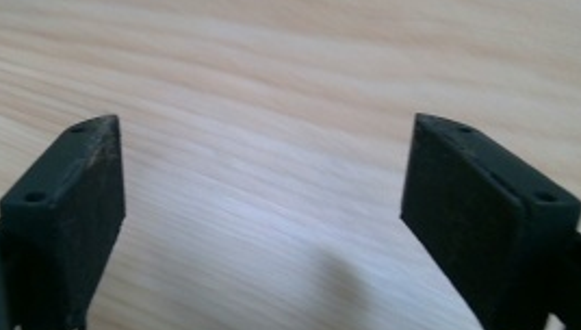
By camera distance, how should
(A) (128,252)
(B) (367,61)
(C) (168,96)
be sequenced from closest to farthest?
(A) (128,252) < (C) (168,96) < (B) (367,61)

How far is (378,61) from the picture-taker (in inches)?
6.49

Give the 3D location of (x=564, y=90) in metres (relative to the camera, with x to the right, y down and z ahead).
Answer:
(0.094, -0.026, 0.174)

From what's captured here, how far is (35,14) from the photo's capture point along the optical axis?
5.81 inches

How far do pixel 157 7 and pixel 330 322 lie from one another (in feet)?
0.381

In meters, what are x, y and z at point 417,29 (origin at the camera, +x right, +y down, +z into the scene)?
(0.046, -0.050, 0.176)

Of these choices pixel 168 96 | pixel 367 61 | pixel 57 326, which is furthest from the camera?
pixel 367 61

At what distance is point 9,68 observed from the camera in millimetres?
135

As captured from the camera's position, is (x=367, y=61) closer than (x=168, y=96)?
No

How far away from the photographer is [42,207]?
0.204ft

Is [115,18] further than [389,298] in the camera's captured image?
Yes

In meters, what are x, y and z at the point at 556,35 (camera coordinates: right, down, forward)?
(0.099, -0.049, 0.188)

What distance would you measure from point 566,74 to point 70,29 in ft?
0.570

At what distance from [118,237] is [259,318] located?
0.040 m

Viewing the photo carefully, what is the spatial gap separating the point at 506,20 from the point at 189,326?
159mm

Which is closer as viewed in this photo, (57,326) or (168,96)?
(57,326)

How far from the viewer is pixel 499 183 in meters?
0.078

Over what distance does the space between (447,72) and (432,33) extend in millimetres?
18

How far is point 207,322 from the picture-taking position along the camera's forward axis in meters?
0.112

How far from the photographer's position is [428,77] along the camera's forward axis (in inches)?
6.52

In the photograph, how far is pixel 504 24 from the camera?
0.610 ft

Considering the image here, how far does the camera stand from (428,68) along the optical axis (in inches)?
6.60

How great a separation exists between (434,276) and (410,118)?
5.1 cm
